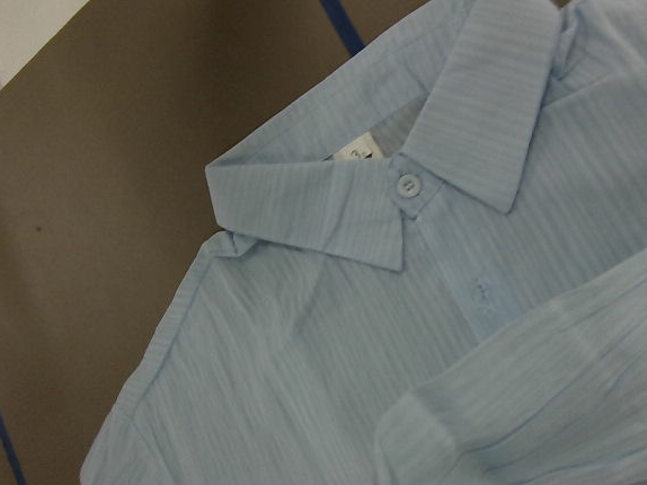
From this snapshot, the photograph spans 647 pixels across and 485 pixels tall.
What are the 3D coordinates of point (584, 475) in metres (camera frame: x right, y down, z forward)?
(0.116, 0.104, 0.229)

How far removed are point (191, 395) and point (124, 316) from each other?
0.247 feet

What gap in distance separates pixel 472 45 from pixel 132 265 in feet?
0.853

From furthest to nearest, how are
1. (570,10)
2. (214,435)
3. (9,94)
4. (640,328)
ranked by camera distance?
1. (9,94)
2. (214,435)
3. (570,10)
4. (640,328)

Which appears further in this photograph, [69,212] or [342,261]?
[69,212]

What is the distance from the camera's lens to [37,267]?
40.5 cm

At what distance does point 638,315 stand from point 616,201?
57 mm

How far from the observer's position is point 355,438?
0.296 m

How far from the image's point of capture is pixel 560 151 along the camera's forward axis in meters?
0.249

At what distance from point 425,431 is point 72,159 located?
318 mm

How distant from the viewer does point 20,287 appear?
1.356ft

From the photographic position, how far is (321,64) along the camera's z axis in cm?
30.3

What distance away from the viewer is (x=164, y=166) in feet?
1.155

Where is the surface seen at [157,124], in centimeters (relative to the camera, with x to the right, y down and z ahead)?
(-11.2, -7.9, 35.3)

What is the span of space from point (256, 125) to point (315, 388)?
163 mm

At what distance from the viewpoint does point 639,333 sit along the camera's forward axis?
8.25 inches

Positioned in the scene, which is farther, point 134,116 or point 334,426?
point 134,116

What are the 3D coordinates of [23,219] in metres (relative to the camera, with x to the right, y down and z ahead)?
(-0.233, -0.018, 0.410)

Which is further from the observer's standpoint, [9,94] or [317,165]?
[9,94]

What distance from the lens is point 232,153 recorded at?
0.325 meters

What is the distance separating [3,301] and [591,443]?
42.3 centimetres

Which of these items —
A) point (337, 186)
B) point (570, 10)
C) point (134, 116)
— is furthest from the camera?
point (134, 116)

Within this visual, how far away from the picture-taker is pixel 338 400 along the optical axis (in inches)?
11.80
